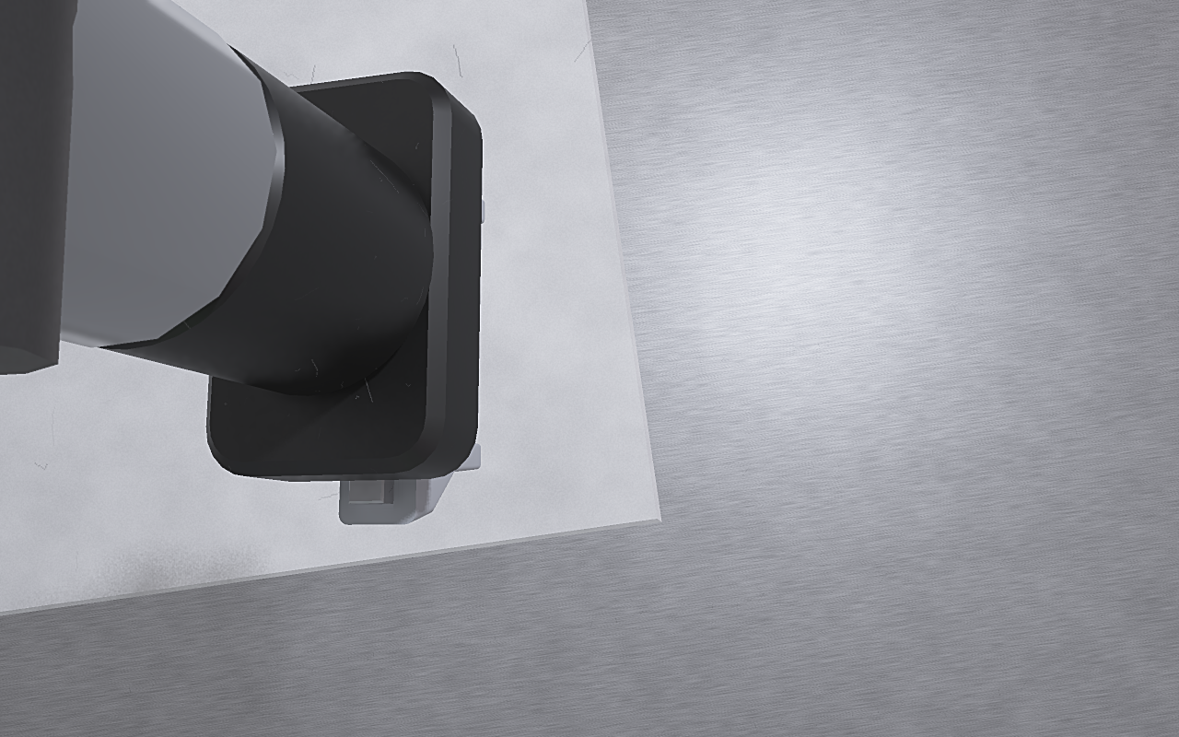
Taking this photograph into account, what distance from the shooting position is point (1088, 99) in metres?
1.490

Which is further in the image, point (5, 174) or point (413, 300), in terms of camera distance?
point (413, 300)

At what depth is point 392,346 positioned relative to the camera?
243 millimetres

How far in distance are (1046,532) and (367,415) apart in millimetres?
1351

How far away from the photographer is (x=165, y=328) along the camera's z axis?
18.8 cm

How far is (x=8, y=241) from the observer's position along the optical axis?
0.124 meters

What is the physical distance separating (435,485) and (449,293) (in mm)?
60

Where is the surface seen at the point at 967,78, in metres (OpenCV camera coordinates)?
(0.487, -0.373, 1.493)

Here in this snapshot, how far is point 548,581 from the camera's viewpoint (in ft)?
4.698

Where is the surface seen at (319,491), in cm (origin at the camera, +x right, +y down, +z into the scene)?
(-12.6, 5.7, 54.1)

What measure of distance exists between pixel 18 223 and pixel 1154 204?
1.572m

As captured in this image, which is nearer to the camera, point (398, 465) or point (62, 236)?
point (62, 236)

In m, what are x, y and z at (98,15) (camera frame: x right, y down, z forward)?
(-0.064, -0.046, 0.151)

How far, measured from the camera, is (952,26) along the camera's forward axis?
1500mm

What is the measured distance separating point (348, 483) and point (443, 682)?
3.939 ft

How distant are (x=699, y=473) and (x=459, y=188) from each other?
3.968ft

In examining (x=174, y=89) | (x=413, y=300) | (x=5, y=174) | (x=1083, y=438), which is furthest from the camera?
(x=1083, y=438)

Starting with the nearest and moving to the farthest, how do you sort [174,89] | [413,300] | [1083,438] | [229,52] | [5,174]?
1. [5,174]
2. [174,89]
3. [229,52]
4. [413,300]
5. [1083,438]

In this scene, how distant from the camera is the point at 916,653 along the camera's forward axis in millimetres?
1422

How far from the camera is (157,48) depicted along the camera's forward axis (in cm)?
16.3

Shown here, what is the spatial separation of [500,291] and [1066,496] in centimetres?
111.1

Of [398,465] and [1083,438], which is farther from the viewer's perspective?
[1083,438]

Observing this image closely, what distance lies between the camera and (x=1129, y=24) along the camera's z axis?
1.500 metres
